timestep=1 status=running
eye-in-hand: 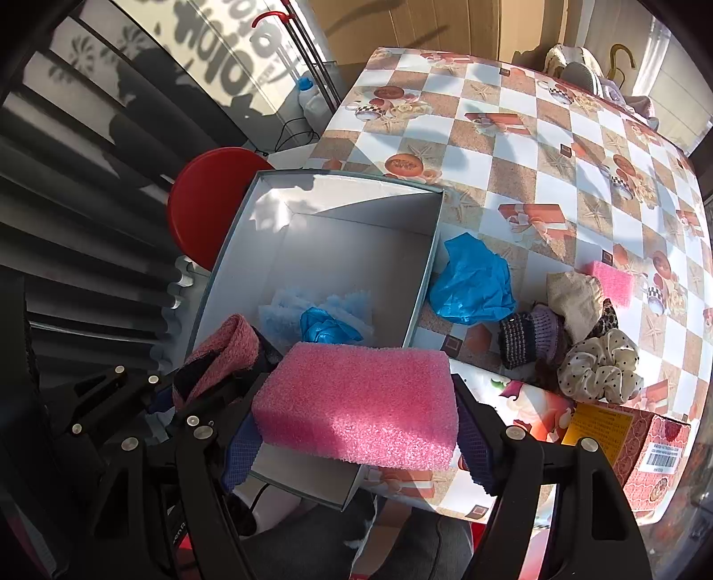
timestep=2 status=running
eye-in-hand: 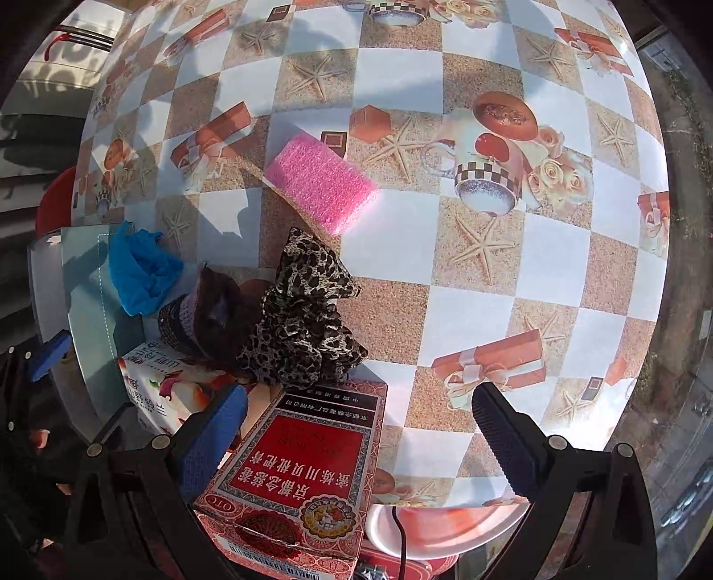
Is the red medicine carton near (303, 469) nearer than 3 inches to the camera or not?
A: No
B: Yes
A
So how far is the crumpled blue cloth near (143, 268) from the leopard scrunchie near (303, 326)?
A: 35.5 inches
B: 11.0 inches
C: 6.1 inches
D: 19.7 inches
C
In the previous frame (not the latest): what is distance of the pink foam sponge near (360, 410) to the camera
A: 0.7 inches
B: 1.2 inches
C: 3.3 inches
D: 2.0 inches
C
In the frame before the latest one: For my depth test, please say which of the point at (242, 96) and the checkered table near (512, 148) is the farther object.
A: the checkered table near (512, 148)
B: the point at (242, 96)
B
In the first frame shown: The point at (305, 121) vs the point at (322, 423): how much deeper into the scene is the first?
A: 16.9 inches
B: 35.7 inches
B
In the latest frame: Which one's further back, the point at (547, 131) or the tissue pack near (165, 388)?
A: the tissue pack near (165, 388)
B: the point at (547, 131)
A
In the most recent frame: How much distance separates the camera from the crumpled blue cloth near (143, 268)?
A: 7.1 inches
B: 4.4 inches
A
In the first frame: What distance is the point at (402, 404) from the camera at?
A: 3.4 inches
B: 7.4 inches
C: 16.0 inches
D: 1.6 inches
A
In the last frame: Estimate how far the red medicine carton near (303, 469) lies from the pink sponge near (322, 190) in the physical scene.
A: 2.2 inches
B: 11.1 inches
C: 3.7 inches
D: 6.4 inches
D
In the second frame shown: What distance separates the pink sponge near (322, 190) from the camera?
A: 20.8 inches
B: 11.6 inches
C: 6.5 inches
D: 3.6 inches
C
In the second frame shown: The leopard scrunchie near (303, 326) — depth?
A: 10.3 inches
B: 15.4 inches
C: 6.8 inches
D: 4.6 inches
C
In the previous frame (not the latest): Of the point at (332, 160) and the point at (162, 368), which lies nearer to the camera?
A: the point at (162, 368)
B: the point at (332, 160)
B
